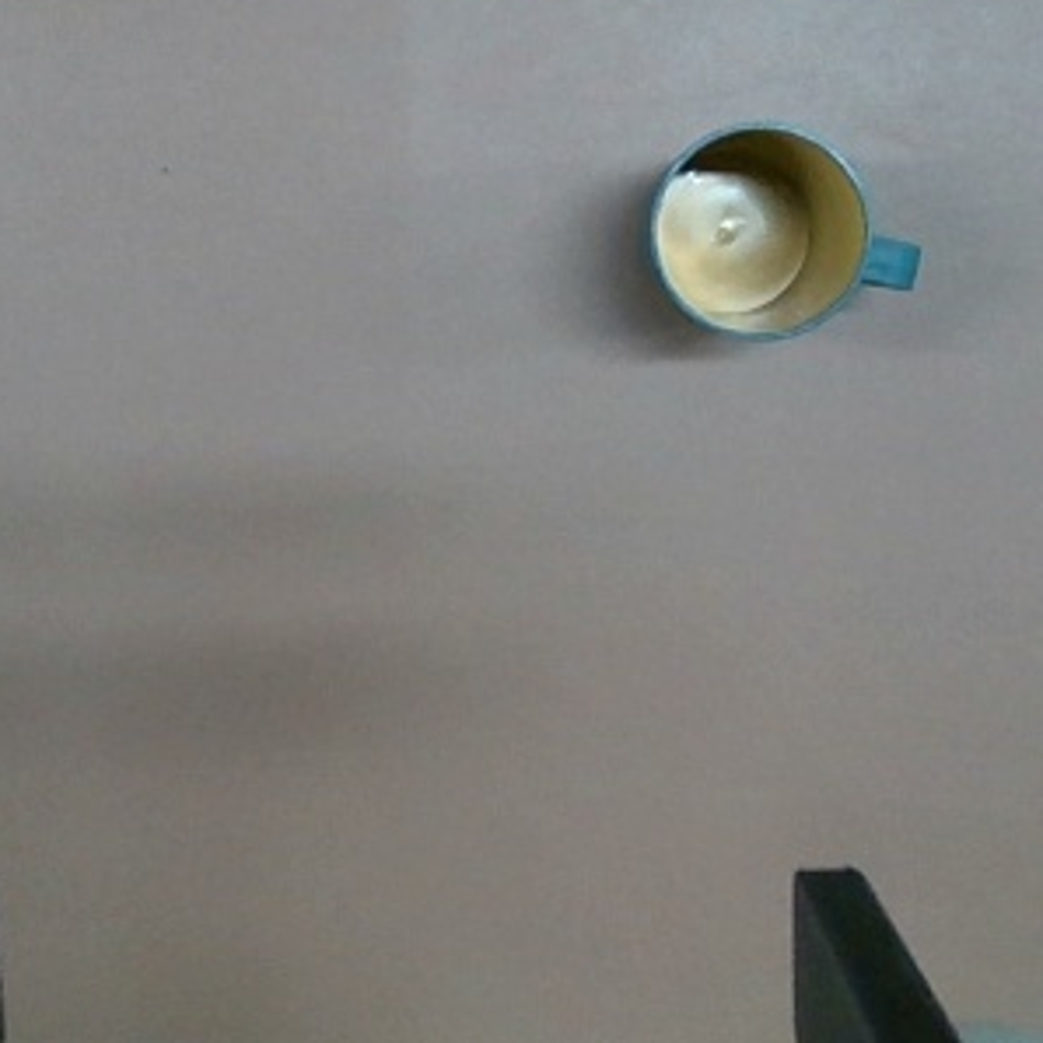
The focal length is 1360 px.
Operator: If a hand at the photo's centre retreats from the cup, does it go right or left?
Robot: left
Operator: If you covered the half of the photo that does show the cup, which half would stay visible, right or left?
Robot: left
